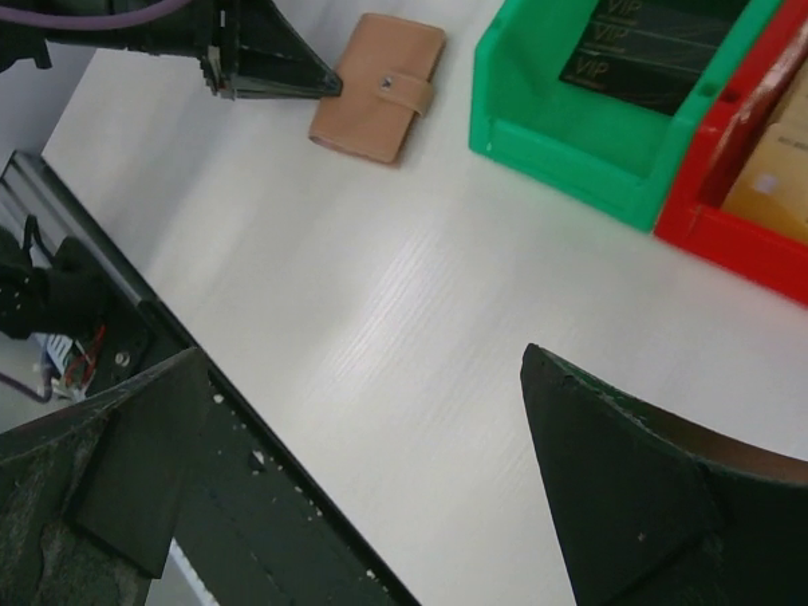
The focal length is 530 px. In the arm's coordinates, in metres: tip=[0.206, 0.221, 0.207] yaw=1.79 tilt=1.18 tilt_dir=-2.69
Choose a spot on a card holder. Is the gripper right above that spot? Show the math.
Card holder: at (386, 66)
Spot straight below the gripper: (526, 393)
Error right in the image ~ -0.081 m
Error up in the image ~ 0.237 m
Image right, in the arm's axes = (cos(yaw), sin(yaw)) = (cos(1.79), sin(1.79)) = (-0.217, 0.976)
Image up, in the arm's axes = (-sin(yaw), cos(yaw)) = (-0.976, -0.217)
Move = error right * image right + error up * image up = -0.081 * (-0.217, 0.976) + 0.237 * (-0.976, -0.217) = (-0.214, -0.130) m
Goal = tip + move = (0.206, 0.221) + (-0.214, -0.130) = (-0.008, 0.091) m
Length of the move = sqrt((-0.214)**2 + (-0.130)**2) = 0.250 m
Lined up (within 0.02 m)? 0.250 >= 0.02, so no
